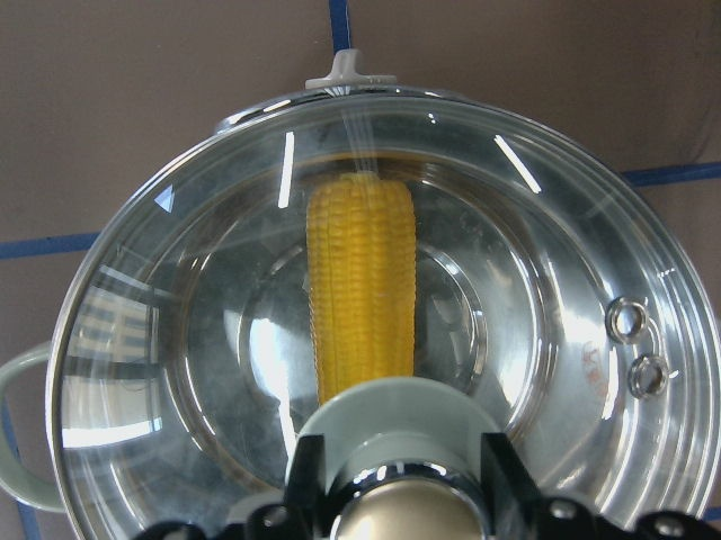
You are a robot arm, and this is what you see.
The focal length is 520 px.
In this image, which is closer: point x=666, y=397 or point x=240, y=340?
Point x=666, y=397.
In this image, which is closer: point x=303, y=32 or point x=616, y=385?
Point x=616, y=385.
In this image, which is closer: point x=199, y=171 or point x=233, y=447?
Point x=199, y=171.
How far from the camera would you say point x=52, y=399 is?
183 millimeters.
